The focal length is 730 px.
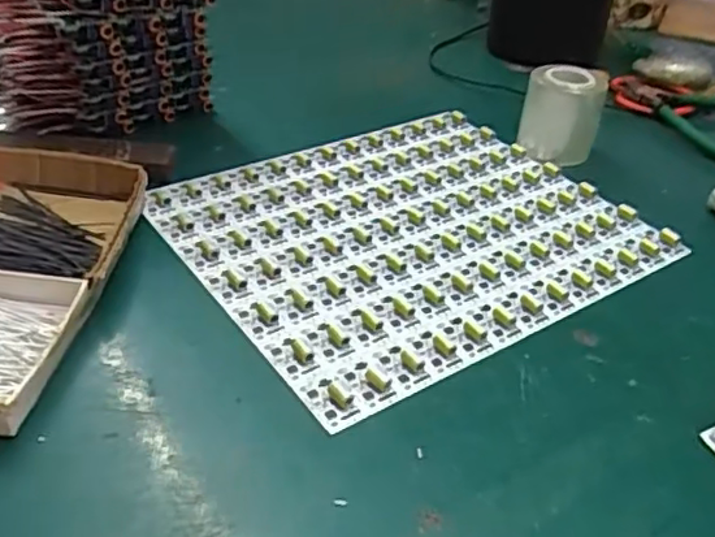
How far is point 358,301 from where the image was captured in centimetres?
41.4

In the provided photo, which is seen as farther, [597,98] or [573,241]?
[597,98]

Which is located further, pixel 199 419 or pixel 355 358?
pixel 355 358

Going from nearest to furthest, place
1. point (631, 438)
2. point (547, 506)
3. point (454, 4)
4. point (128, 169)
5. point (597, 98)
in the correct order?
point (547, 506) < point (631, 438) < point (128, 169) < point (597, 98) < point (454, 4)

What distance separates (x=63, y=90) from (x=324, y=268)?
243 mm

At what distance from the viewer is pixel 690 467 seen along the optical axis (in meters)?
0.344

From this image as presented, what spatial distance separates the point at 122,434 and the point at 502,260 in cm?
24.3

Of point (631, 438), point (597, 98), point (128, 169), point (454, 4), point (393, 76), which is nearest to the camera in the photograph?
point (631, 438)

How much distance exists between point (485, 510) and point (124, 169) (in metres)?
0.300

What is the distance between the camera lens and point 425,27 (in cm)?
80.4

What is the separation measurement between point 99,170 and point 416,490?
0.949 feet

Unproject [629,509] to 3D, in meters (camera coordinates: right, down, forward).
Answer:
(0.117, 0.104, 0.323)

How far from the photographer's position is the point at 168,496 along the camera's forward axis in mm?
310

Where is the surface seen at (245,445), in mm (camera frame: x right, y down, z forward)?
(-51, 79, 332)

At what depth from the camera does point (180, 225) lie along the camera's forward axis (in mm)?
461

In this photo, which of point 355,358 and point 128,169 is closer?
point 355,358

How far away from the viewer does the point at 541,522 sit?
0.314 m

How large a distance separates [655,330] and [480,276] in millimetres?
101

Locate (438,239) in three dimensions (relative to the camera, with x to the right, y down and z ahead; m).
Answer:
(0.052, -0.018, 0.467)

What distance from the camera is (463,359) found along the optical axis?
0.387m

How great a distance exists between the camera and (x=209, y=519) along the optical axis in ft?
0.989

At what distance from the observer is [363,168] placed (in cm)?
53.0

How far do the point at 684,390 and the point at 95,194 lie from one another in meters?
0.365
